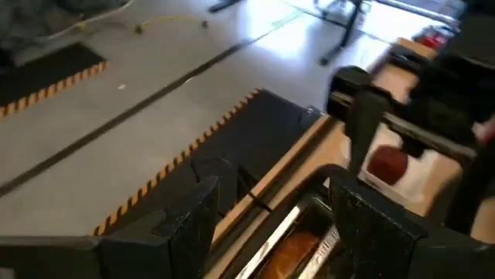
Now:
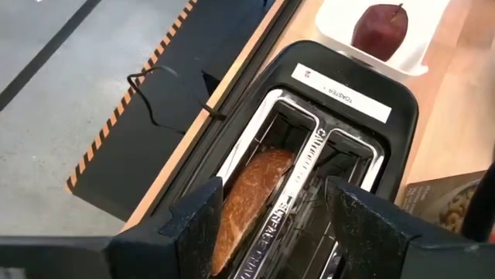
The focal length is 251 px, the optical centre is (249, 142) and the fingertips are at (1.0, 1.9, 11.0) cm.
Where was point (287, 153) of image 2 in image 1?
[315, 234]
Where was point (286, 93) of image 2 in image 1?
[317, 195]
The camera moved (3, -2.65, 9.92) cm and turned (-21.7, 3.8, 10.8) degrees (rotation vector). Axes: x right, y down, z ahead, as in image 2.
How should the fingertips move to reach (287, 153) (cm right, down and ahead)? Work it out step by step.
Match in image 1: (315, 234)
Lens distortion: small
With the camera's turn undone = (315, 234) rotated by (21.7, -3.8, -10.8) degrees = (301, 124)
Shift in y = 124 − 153 = -29 px
Pixels from centre = 124 − 142 = -18 px
Depth = (focal length × move down − pixels from centre × move ahead) ÷ shift = (251 × (-2.65) − (-18) × 9.92) ÷ (-29) = (-665.15 − (-178.56)) ÷ (-29) = -486.59 ÷ (-29) = 16.8 cm
Right of the camera = (x − centre x) × depth ÷ focal length = (287 − 249) × 16.8 ÷ 251 = 2.5 cm
Down from the camera = (y − centre y) × depth ÷ focal length = (153 − 142) × 16.8 ÷ 251 = 0.7 cm
From the fingertips = (right, down, depth) − fingertips = (2.5, 0.7, 16.8) − (1.0, 1.9, 11.0) = (1.5, -1.2, 5.8) cm
Between the fingers? no
